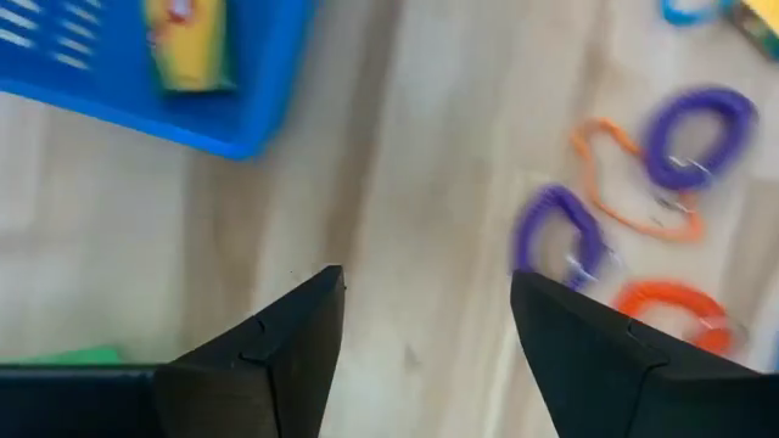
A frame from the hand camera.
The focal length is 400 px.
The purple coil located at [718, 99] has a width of 0.041 m.
